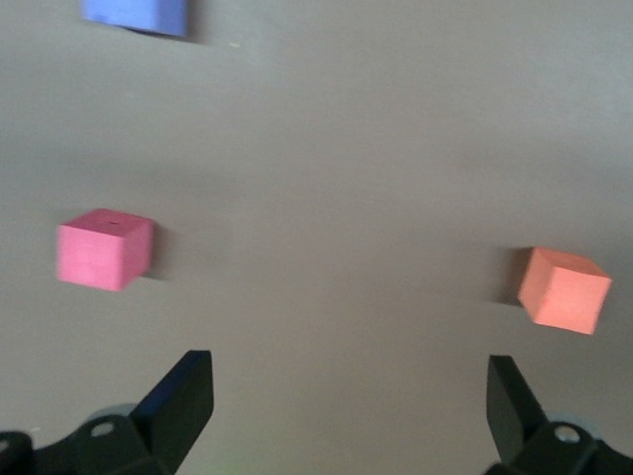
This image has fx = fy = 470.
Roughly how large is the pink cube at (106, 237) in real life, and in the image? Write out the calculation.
Physical size ≈ 8.2 cm
Edge pixels: (97, 287), (111, 210)
Size in pixels = √((111 − 97)² + (287 − 210)²) = 78 px
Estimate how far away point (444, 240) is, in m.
0.501
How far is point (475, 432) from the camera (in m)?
0.564
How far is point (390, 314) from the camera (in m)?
0.525
